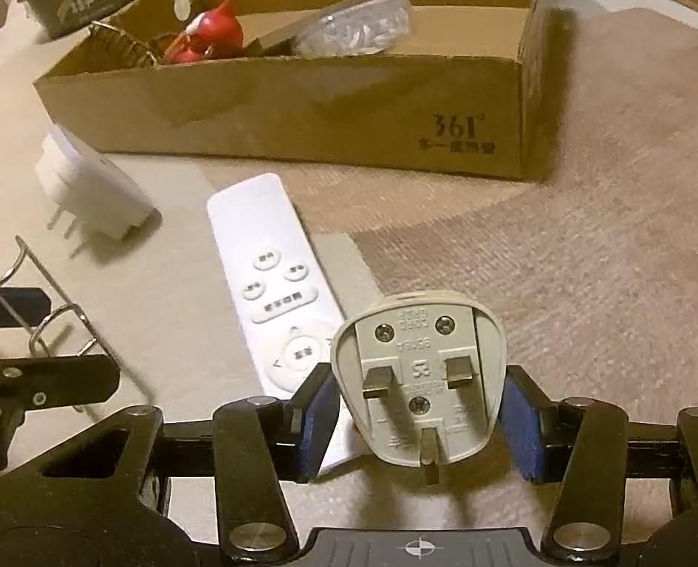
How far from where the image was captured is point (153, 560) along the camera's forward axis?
55 millimetres

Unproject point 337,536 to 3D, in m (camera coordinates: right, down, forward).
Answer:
(-0.002, 0.030, 0.061)

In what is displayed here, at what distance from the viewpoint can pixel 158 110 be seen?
0.994ft

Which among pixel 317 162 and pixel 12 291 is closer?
pixel 12 291

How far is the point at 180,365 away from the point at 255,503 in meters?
0.169

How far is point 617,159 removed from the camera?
0.812 feet

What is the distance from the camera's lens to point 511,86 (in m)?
0.214

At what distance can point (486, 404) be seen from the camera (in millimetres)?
132

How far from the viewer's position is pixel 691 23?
0.326 metres

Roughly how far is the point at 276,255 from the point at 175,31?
0.332 metres

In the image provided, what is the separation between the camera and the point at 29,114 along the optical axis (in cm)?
45.9

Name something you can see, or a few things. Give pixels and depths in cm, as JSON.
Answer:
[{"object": "plug adapter", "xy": [419, 383], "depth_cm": 13.5}, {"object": "plastic bag", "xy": [356, 26], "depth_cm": 28.4}, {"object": "open cardboard box", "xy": [303, 110], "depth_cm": 26.5}]

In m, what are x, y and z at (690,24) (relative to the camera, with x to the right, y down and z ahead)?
(0.253, -0.194, 0.325)

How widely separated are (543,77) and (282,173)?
16.7 cm

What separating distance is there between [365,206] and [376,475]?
5.20 inches

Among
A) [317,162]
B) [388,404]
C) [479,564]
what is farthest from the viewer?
[317,162]

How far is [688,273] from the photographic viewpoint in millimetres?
196

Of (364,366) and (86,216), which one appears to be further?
(86,216)
